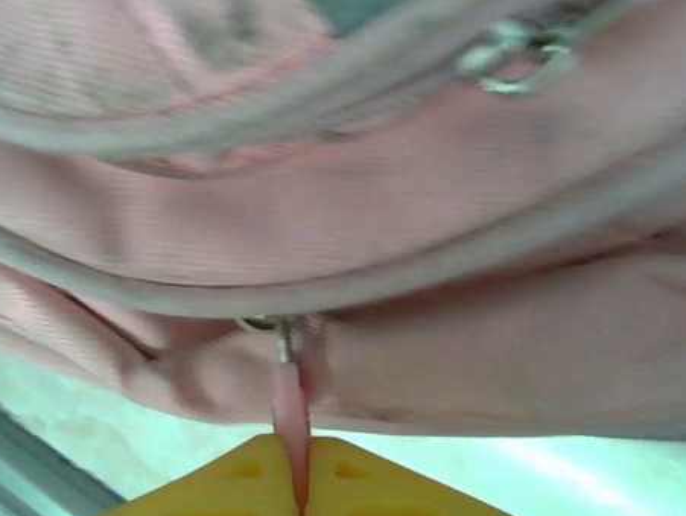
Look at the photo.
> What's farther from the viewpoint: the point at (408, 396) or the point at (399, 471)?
the point at (408, 396)
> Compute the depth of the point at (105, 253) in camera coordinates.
about 93 millimeters
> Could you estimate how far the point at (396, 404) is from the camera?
about 105 millimeters
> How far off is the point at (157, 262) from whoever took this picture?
about 93 millimeters
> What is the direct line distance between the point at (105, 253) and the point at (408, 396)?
about 56 millimeters
